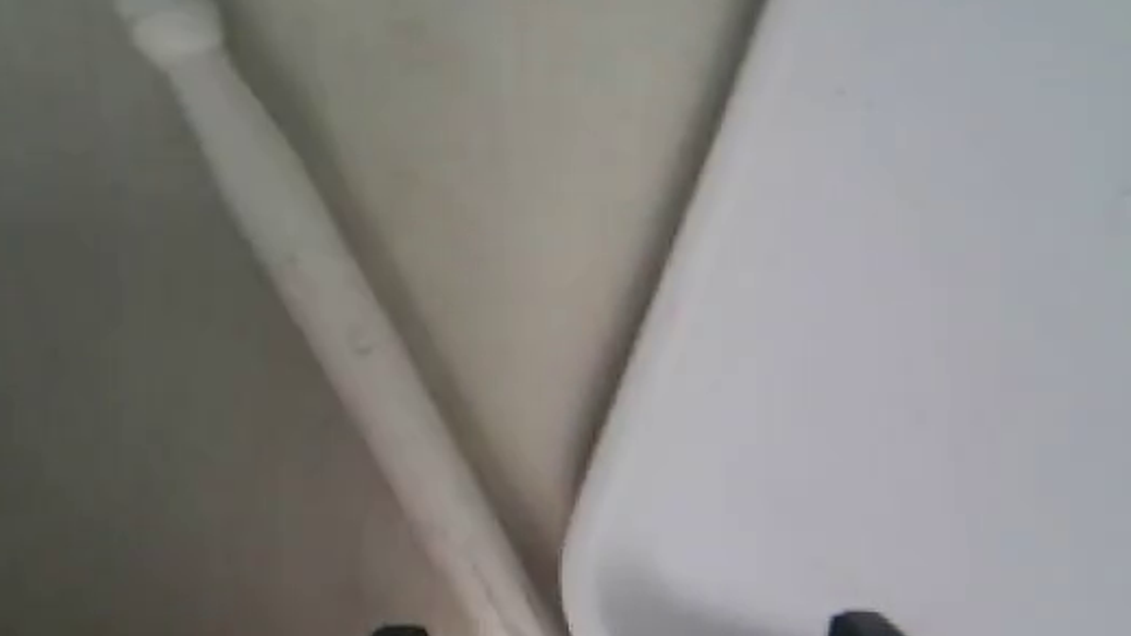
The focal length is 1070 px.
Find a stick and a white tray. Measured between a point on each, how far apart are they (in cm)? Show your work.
Stick: pixel (164, 3), depth ≈ 16.6 cm
White tray: pixel (973, 373), depth ≈ 21.0 cm
Gap in the image plane ≈ 15.0 cm
Depth gap = 21.0 − 16.6 = 4.4 cm
Distance = √(gap in the image plane² + depth gap²) = √(15.0² + 4.4²) = 15.6 cm
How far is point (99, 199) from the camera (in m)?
0.181
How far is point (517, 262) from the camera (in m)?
0.192
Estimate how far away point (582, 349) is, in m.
0.197
